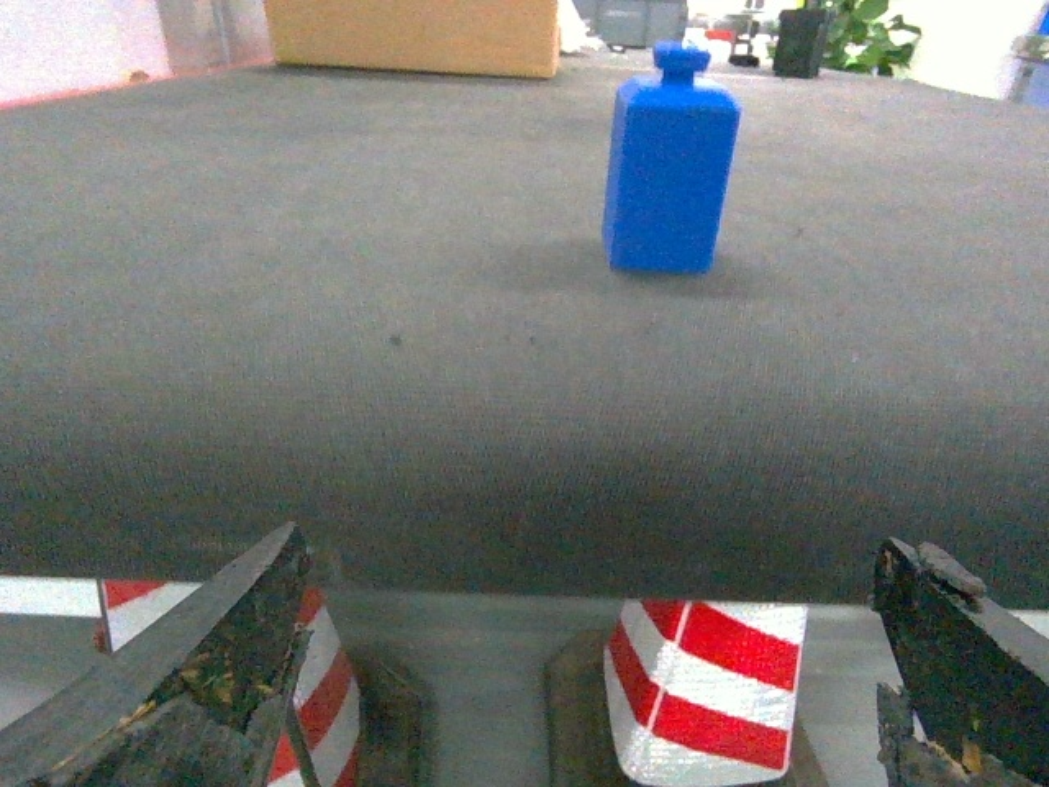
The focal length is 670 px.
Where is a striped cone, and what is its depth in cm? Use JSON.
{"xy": [700, 676], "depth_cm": 70.9}
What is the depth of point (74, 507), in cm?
20.4
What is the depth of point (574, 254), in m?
0.31
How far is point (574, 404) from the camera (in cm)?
21.1
